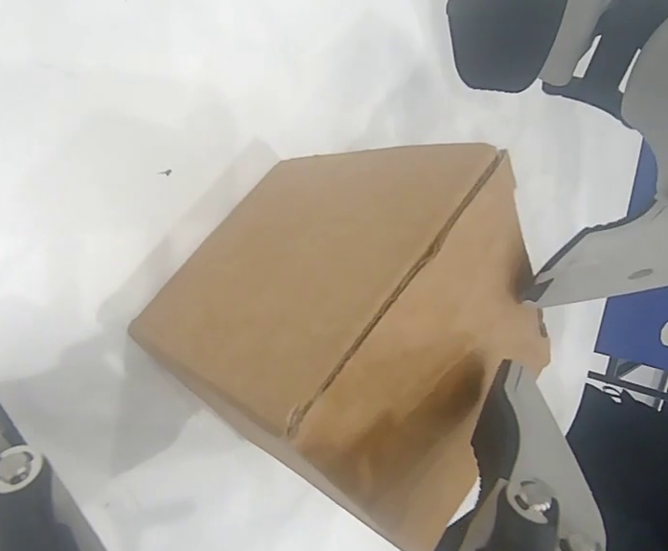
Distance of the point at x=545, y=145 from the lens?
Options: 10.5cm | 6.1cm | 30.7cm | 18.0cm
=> 30.7cm
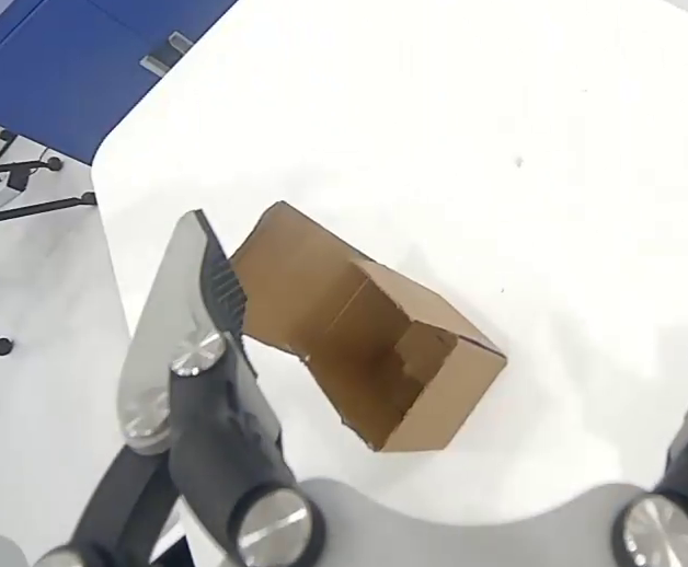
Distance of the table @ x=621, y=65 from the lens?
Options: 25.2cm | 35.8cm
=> 35.8cm
